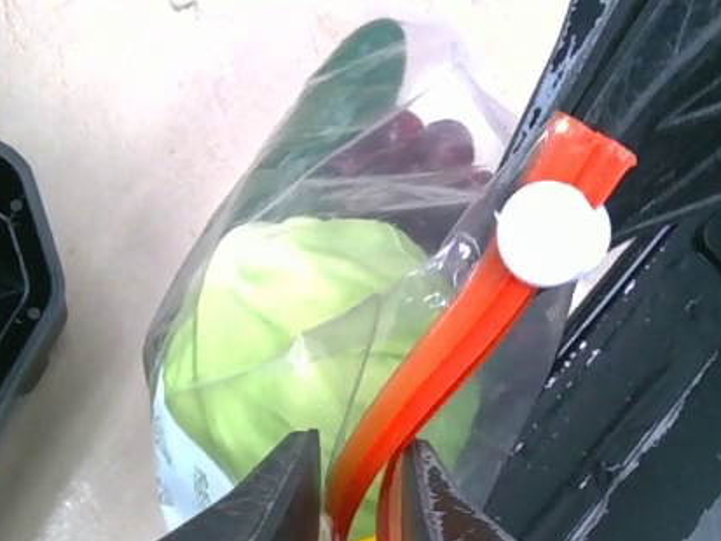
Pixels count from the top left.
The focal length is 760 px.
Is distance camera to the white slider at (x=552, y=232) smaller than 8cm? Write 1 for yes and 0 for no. 0
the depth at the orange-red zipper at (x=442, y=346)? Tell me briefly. About 12.2cm from the camera.
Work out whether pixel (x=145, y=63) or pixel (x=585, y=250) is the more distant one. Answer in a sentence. Pixel (x=145, y=63) is deeper.
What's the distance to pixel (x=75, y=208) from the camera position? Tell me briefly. Somewhere near 36.7cm.
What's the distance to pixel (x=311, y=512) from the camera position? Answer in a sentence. It's roughly 13.0cm from the lens.
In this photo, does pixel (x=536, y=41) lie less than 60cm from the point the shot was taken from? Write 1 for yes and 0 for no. 1
